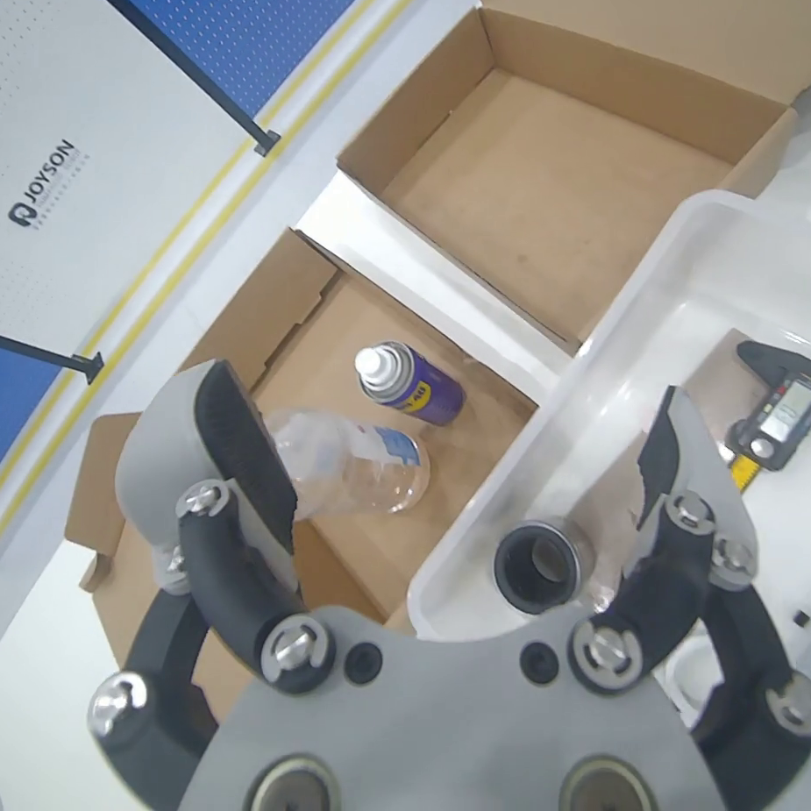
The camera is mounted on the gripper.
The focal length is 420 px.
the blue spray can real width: 1.6 inches.
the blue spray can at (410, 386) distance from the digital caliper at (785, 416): 9.3 inches.
